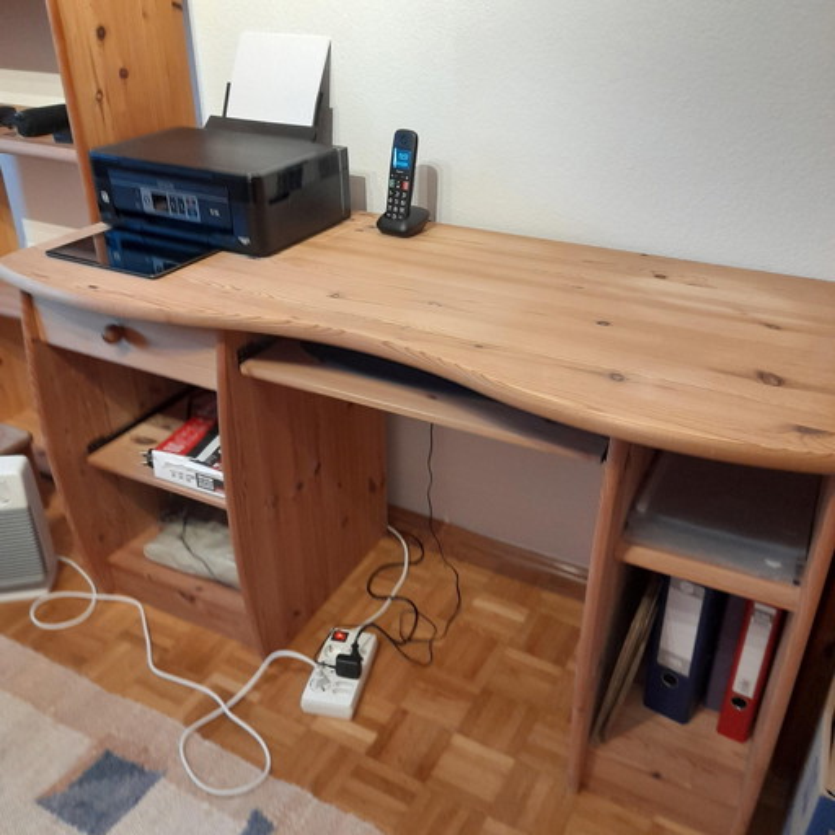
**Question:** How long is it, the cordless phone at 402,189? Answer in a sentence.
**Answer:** I'd put the cordless phone at 402,189 at 0.20m.

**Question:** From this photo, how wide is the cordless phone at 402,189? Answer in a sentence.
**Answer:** It's about 0.04m across.

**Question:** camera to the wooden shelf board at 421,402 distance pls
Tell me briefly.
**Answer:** 1.89m.

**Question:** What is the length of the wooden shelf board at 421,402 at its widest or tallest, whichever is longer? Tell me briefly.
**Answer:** 0.58m, roughly.

